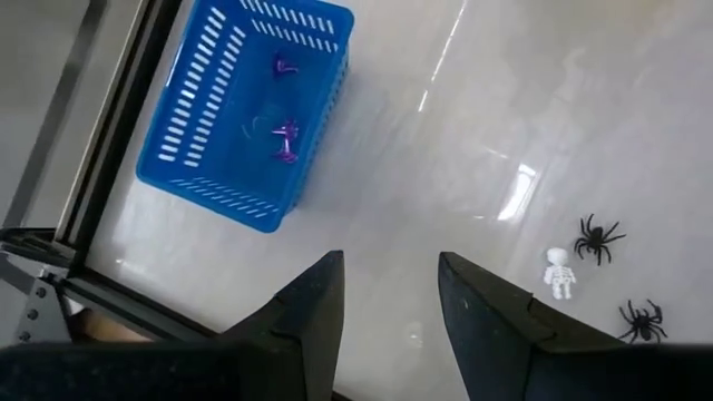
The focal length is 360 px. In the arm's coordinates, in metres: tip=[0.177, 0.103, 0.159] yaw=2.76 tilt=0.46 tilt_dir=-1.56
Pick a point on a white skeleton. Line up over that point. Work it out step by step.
White skeleton: pixel (559, 271)
Going straight down, the gripper lands at: (415, 246)
Error right in the picture ~ 0.100 m
Error up in the picture ~ -0.018 m
Picture right, in the arm's axes = (cos(yaw), sin(yaw)) = (cos(2.76), sin(2.76)) = (-0.928, 0.372)
Picture up, in the arm's axes = (-sin(yaw), cos(yaw)) = (-0.372, -0.928)
Move = error right * picture right + error up * picture up = 0.100 * (-0.928, 0.372) + (-0.018) * (-0.372, -0.928) = (-0.086, 0.054) m
Goal = tip + move = (0.177, 0.103) + (-0.086, 0.054) = (0.091, 0.157) m
Length of the move = sqrt((-0.086)**2 + 0.054**2) = 0.102 m
Lined up to begin with (within 0.02 m)? 0.102 >= 0.02, so no
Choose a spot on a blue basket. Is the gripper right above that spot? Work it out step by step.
Blue basket: pixel (247, 103)
Going straight down, the gripper lands at: (415, 246)
Error right in the picture ~ -0.133 m
Error up in the picture ~ 0.116 m
Picture right, in the arm's axes = (cos(yaw), sin(yaw)) = (cos(2.76), sin(2.76)) = (-0.928, 0.372)
Picture up, in the arm's axes = (-sin(yaw), cos(yaw)) = (-0.372, -0.928)
Move = error right * picture right + error up * picture up = -0.133 * (-0.928, 0.372) + 0.116 * (-0.372, -0.928) = (0.080, -0.157) m
Goal = tip + move = (0.177, 0.103) + (0.080, -0.157) = (0.257, -0.054) m
Length of the move = sqrt(0.080**2 + (-0.157)**2) = 0.176 m
Lined up (within 0.02 m)? 0.176 >= 0.02, so no
